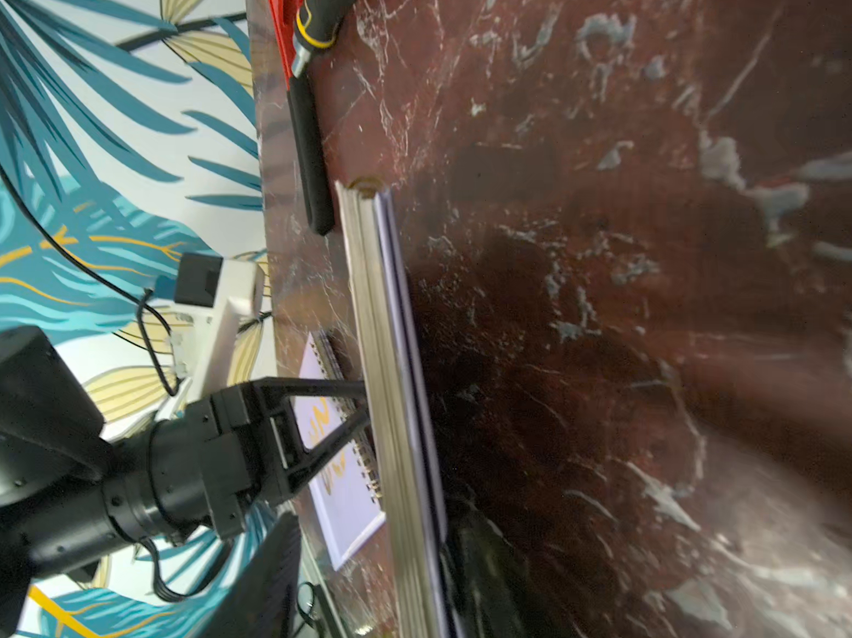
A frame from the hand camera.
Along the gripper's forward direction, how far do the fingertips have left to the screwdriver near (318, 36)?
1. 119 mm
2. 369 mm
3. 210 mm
3

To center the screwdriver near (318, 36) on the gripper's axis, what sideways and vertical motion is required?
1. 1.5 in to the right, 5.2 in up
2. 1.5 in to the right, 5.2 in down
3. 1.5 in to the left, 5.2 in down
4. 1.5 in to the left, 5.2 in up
4

